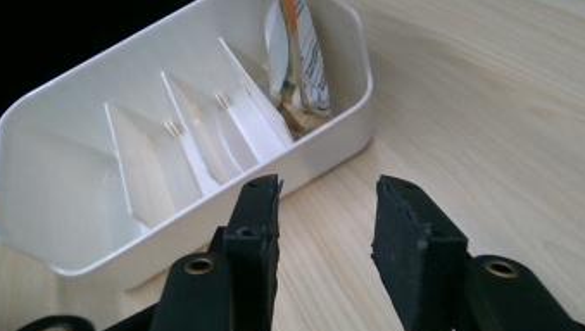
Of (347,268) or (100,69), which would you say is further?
(100,69)

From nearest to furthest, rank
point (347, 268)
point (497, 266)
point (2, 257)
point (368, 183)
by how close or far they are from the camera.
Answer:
point (497, 266), point (347, 268), point (368, 183), point (2, 257)

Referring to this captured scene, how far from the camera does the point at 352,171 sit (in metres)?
0.263

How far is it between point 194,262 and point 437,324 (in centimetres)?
5.1

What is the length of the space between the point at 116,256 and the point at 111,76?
151 millimetres

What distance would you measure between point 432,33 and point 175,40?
0.213m

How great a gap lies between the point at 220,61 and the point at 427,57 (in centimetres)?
17.0

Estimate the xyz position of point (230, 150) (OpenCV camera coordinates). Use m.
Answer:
(-0.051, -0.012, 0.309)

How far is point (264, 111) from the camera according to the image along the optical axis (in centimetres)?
30.4

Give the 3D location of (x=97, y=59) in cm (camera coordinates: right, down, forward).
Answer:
(-14.8, -8.0, 28.4)

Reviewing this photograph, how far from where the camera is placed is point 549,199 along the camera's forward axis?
20.9 centimetres

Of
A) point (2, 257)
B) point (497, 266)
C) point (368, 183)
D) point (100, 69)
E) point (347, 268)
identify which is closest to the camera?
point (497, 266)

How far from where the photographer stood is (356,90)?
267 mm

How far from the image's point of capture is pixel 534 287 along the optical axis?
63mm

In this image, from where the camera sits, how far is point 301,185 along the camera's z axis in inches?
10.25

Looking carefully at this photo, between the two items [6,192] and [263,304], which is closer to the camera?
[263,304]

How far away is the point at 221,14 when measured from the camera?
290mm

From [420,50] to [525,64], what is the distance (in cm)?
7.9

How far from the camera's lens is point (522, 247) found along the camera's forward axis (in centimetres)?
19.8

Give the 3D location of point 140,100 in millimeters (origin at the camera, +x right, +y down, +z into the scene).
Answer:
(-127, -54, 314)

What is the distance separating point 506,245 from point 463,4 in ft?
0.760

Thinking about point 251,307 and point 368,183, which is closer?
point 251,307

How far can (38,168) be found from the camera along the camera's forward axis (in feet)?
0.897
